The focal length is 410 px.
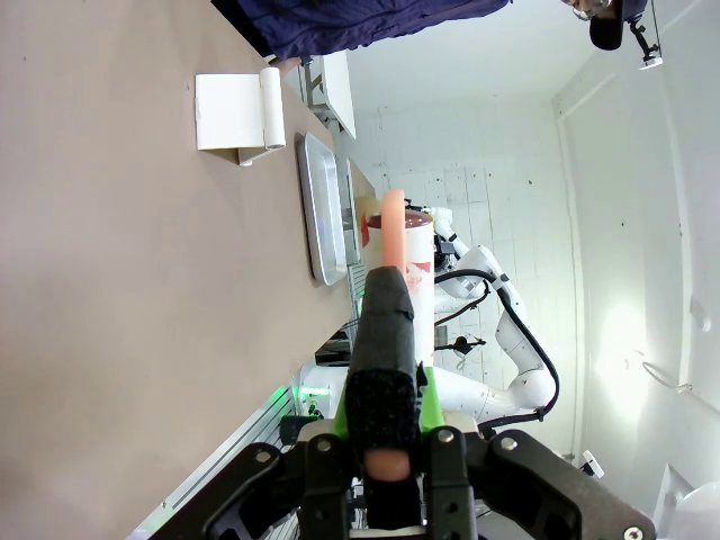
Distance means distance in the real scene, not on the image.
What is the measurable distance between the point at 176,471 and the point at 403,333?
0.33 metres

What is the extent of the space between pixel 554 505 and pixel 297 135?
2.985 feet

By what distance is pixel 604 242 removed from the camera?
2.96 metres

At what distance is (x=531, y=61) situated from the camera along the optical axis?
2.88 meters

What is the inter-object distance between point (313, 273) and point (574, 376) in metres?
3.83

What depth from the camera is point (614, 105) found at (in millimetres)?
2395

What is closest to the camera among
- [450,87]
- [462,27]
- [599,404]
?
[462,27]

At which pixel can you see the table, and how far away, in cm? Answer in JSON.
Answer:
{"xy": [114, 282], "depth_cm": 29.3}

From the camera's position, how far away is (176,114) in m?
0.39

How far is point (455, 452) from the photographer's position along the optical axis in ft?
0.34

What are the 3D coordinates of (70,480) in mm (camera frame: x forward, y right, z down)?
(211, -211, 135)

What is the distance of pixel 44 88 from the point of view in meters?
0.20

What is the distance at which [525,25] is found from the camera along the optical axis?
238.1 cm

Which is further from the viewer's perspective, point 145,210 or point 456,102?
point 456,102

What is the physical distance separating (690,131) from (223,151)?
2349 millimetres

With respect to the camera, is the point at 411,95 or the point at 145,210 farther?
the point at 411,95

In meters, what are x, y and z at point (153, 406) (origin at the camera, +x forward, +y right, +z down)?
(0.326, -0.196, 0.105)

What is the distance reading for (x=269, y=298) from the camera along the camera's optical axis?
635 millimetres
